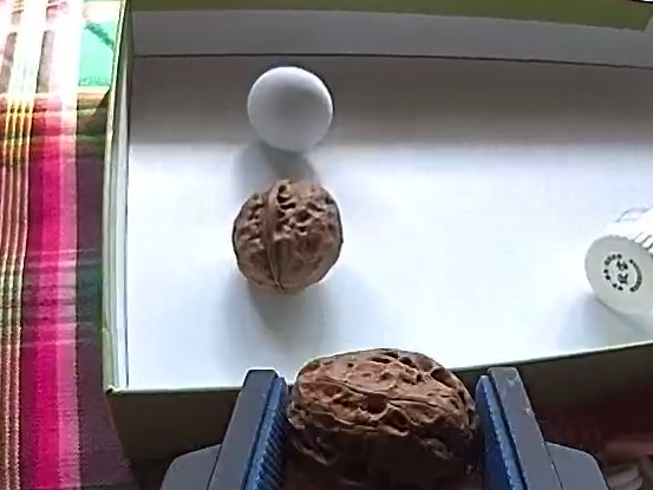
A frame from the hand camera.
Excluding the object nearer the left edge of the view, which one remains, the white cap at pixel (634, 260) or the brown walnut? the white cap
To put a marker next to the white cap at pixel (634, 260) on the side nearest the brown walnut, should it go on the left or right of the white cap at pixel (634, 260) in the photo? left
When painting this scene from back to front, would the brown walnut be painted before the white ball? no
